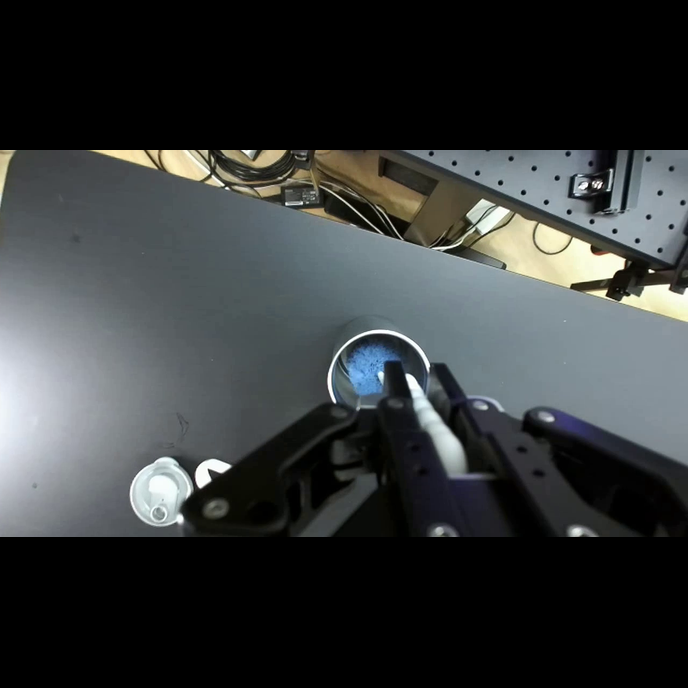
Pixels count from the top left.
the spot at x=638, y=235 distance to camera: 0.472 metres
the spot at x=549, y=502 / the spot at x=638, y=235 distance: 0.528 metres
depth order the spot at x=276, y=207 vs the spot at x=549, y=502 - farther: the spot at x=276, y=207
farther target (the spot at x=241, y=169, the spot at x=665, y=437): the spot at x=241, y=169
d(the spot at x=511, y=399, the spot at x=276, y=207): 0.417 metres
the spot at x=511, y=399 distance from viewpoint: 0.549 metres
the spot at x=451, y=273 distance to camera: 0.532 metres
